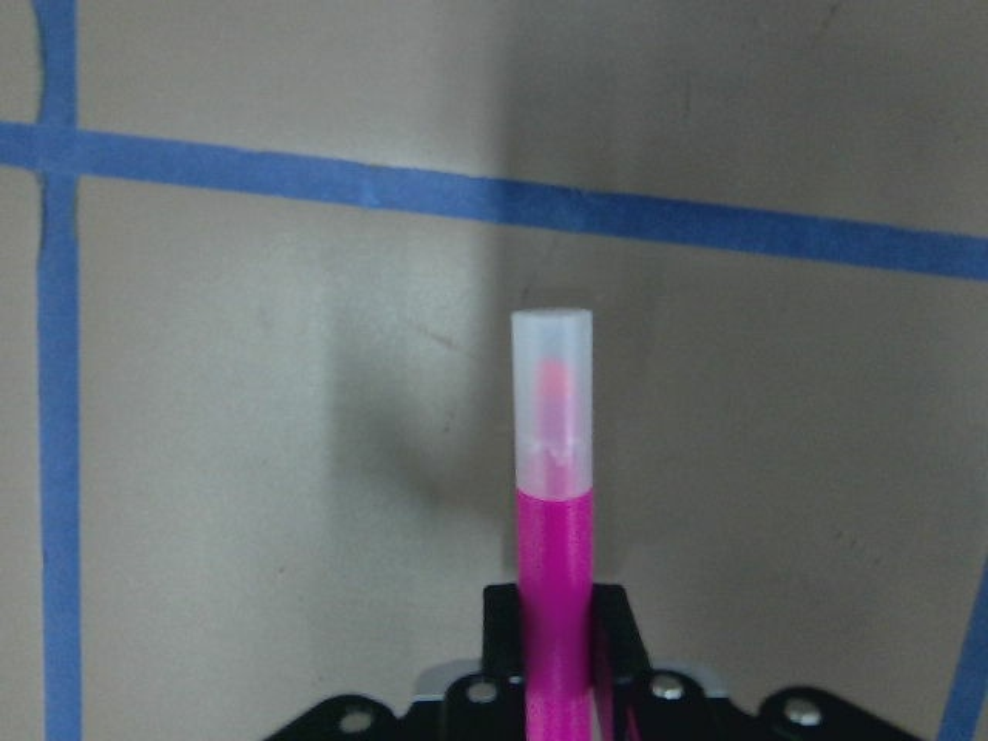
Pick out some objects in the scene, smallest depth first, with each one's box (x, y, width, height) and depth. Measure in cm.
1. blue tape: [0, 122, 988, 157], 16.2 cm
2. blue tape: [0, 0, 82, 741], 16.7 cm

